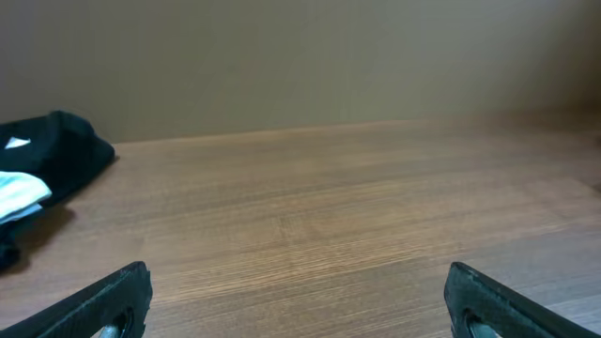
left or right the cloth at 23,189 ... Left
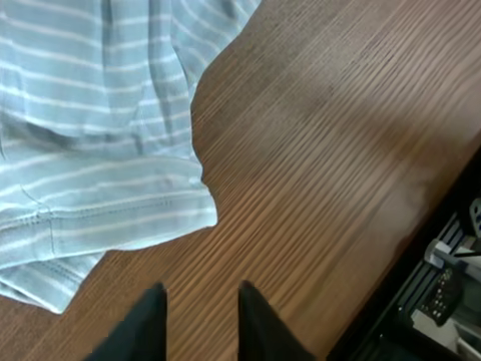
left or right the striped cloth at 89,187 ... Left
